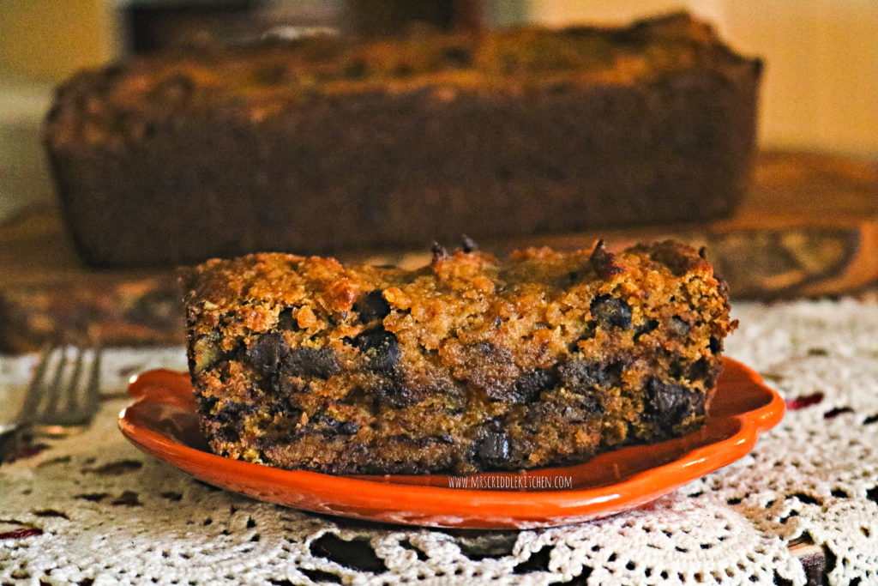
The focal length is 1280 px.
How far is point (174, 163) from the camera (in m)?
0.416
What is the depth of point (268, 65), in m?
0.439
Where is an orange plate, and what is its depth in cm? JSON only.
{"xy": [466, 506], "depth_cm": 25.0}
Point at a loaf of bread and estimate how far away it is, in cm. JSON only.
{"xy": [403, 141], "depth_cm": 42.1}
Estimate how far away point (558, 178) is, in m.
0.433
